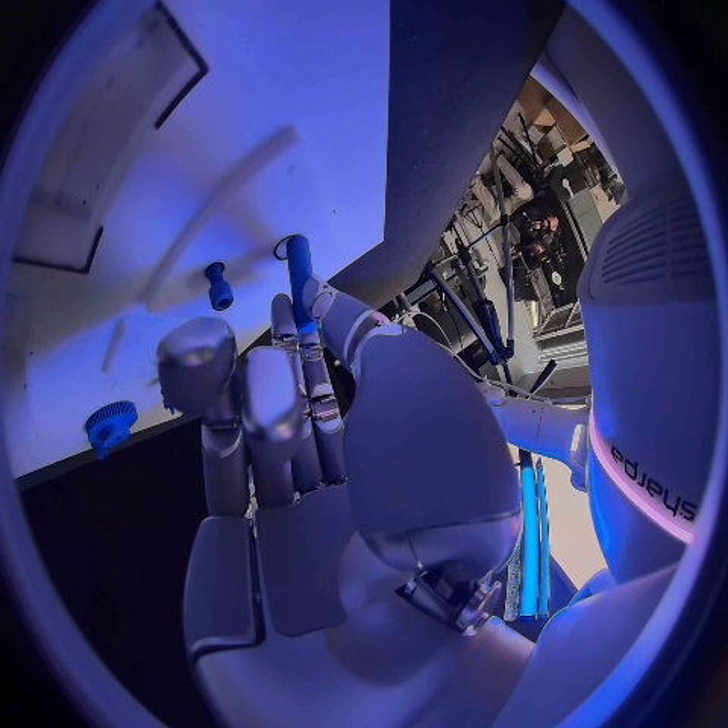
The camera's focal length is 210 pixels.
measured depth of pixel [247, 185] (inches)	2.9
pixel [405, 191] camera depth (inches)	6.5
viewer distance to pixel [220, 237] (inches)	3.3
